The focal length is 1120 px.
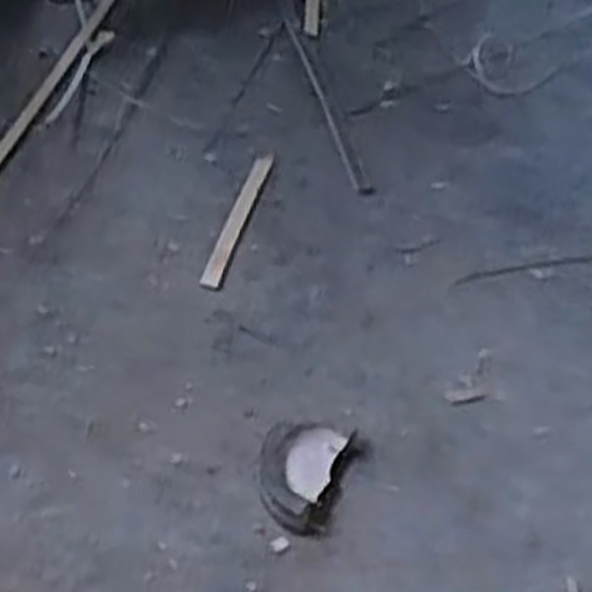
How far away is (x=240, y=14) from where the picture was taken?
43.22 inches

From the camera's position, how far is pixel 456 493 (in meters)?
0.760

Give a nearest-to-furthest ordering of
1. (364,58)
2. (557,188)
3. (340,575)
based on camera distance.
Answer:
(340,575), (557,188), (364,58)

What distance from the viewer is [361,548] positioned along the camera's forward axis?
0.729 metres

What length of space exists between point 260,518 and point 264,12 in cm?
56.0

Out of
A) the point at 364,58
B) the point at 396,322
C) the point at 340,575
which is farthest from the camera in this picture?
the point at 364,58

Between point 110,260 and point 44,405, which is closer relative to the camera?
point 44,405

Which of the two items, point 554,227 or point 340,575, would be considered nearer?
point 340,575

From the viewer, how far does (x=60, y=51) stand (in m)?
1.029

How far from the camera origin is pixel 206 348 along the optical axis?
2.701 ft

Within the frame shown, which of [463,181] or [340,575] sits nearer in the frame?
[340,575]

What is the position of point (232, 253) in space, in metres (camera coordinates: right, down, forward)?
(-0.050, -0.034, 0.877)

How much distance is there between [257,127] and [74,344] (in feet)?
0.886

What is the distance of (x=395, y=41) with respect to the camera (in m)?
1.046

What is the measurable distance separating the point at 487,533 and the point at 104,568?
24.6cm

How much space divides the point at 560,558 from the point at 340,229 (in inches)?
12.15

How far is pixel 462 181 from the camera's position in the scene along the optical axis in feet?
3.063

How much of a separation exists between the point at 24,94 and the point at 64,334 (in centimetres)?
29.0

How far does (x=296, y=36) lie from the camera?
41.80 inches

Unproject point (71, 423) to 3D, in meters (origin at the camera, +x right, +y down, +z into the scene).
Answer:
(-0.155, 0.088, 0.774)

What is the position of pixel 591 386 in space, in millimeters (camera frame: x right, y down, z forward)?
(207, 63, 809)

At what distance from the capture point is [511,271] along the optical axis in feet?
2.868

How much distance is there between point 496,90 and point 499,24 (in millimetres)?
80
